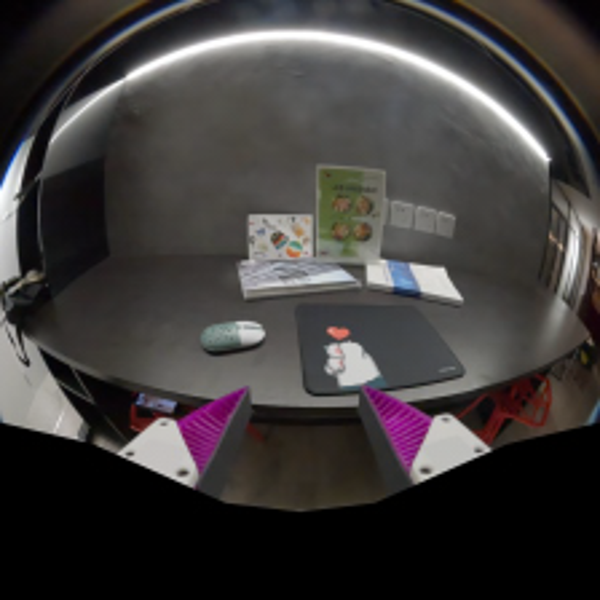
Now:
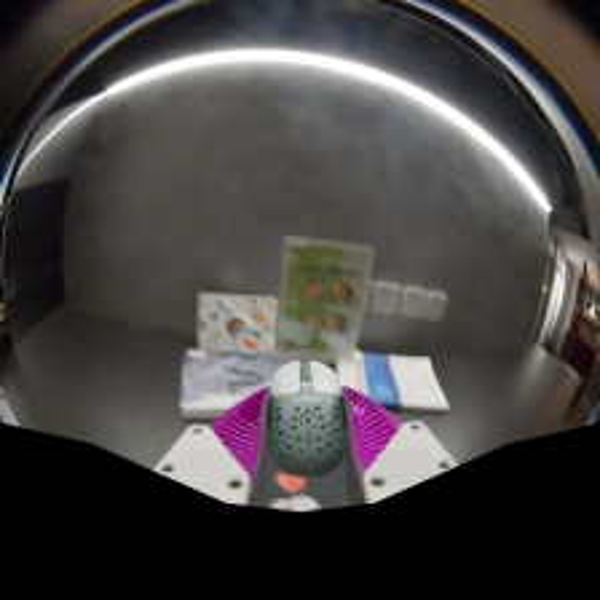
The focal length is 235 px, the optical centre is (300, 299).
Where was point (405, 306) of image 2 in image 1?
[419, 222]
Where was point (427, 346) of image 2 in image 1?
[441, 259]
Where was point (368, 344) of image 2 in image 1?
[390, 254]
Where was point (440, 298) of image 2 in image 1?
[449, 218]
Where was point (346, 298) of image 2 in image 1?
[369, 211]
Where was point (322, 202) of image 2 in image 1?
[342, 140]
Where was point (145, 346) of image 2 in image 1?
[201, 265]
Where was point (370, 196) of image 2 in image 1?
[380, 135]
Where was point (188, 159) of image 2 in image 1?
[227, 115]
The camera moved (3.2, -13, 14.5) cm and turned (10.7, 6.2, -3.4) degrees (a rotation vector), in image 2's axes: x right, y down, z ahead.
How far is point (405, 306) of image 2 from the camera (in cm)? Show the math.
In image 1: (419, 222)
Lens distortion: too large to triangulate
Depth by eye ≈ 68.3 cm
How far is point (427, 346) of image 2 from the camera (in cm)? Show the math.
In image 1: (441, 259)
Lens distortion: too large to triangulate
Depth by eye ≈ 74.8 cm
